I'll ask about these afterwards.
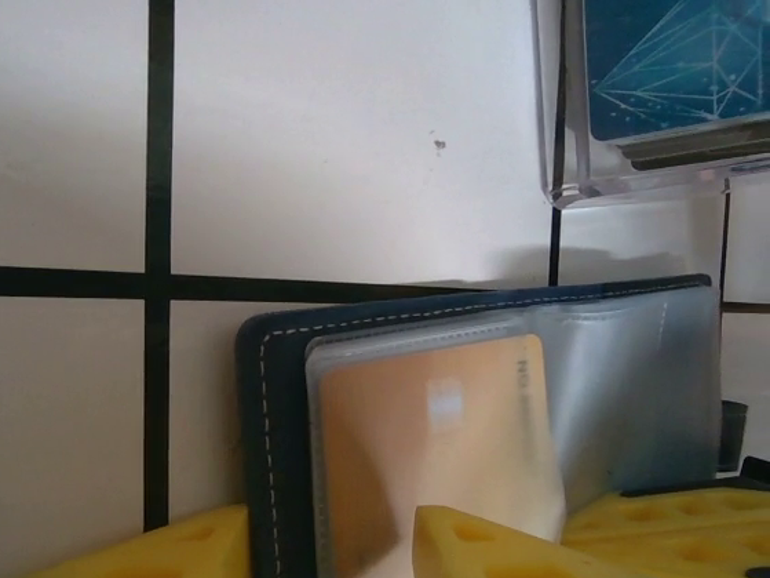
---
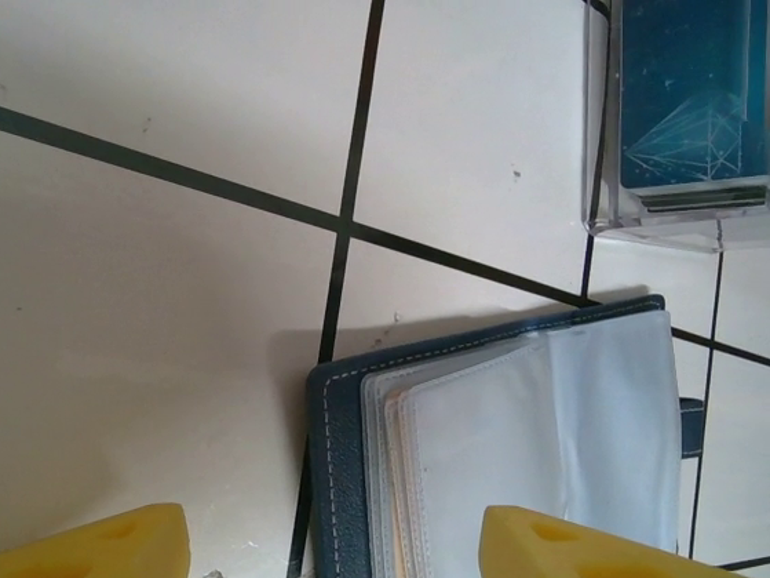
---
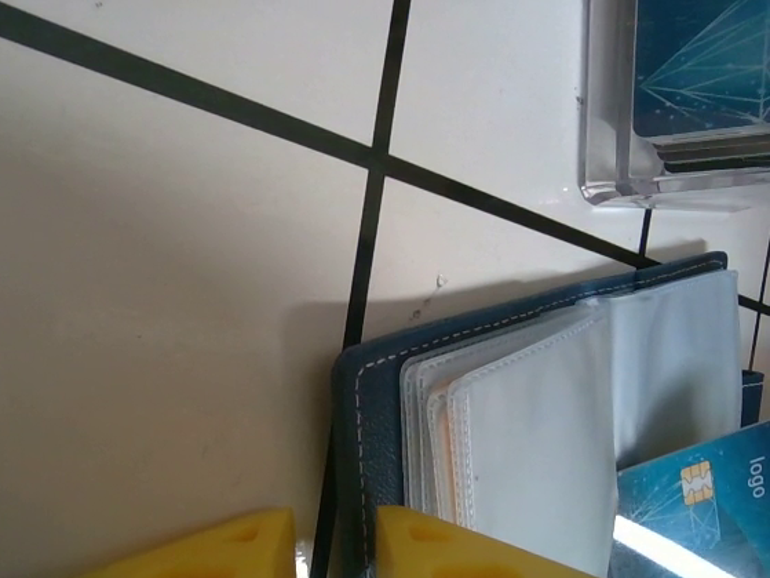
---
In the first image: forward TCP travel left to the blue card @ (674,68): 6.3 cm
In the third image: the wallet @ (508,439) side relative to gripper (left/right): Right
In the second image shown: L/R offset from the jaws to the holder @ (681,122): 11.0 cm right
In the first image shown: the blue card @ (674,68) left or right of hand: Right
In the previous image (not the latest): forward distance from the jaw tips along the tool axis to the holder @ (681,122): 11.3 cm
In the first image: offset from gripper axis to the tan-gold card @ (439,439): 2.0 cm right, 0.9 cm up
